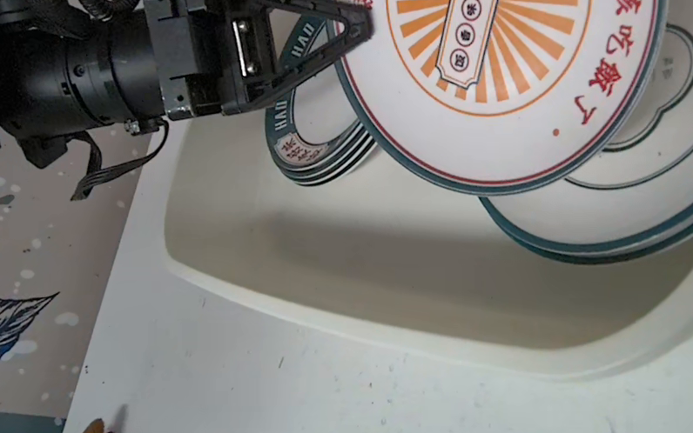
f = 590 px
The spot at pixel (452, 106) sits 29.8cm from the camera.
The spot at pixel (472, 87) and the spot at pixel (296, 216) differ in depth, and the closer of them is the spot at pixel (472, 87).
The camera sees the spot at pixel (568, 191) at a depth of 29.8cm.
